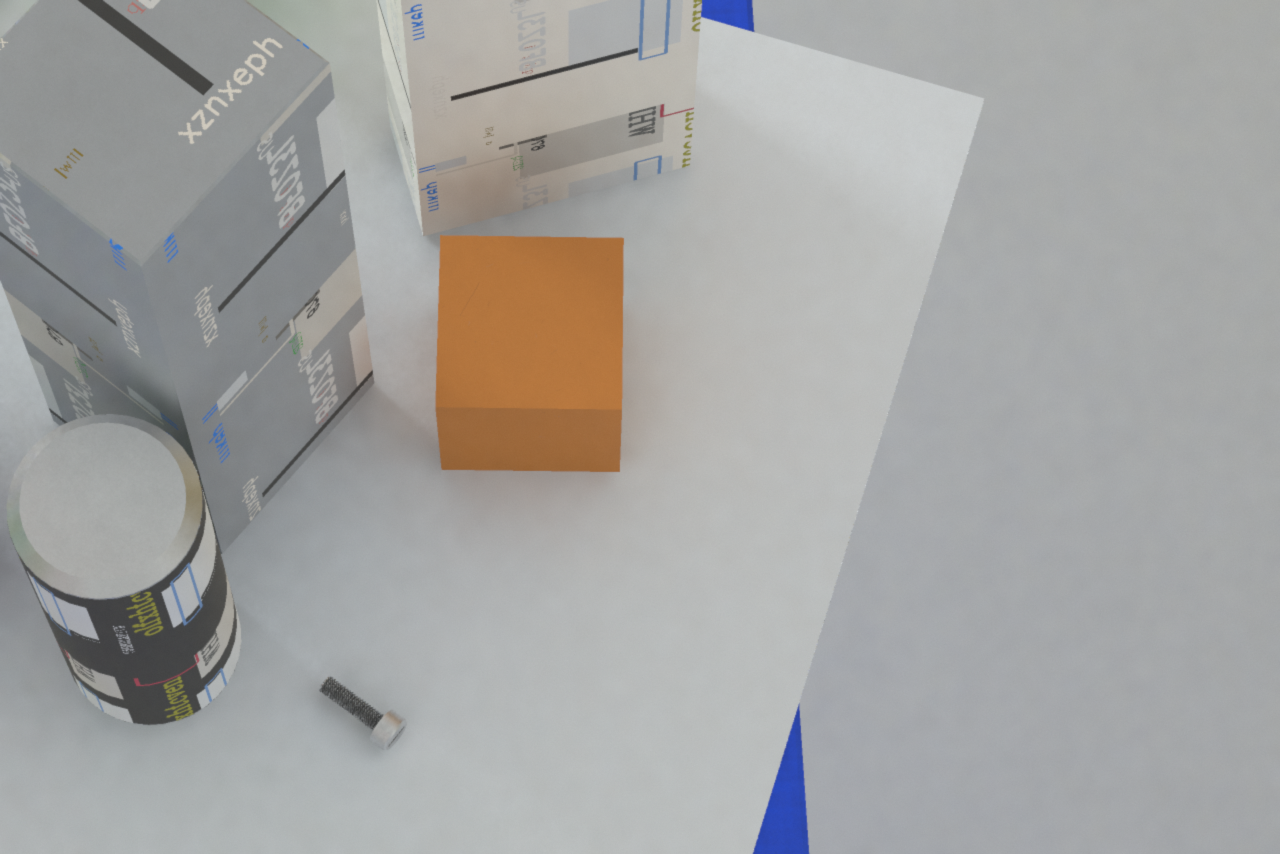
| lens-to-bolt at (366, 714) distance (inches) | 43.5 |
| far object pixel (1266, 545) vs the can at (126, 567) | pixel (1266, 545) |
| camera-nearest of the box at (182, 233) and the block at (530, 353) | box |
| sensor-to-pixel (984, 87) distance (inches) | 79.3 |
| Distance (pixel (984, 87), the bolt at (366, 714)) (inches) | 38.8 |
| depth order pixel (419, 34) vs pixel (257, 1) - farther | pixel (257, 1) |
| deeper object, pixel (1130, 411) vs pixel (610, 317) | pixel (1130, 411) |
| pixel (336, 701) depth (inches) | 43.6 |
